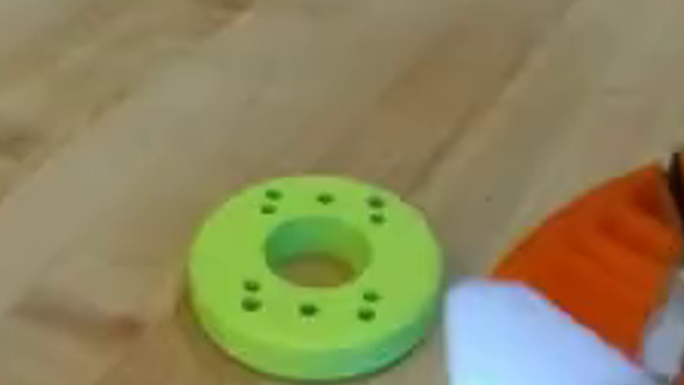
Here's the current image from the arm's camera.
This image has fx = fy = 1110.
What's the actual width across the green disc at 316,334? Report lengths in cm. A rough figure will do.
8
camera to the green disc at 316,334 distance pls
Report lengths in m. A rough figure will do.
0.36
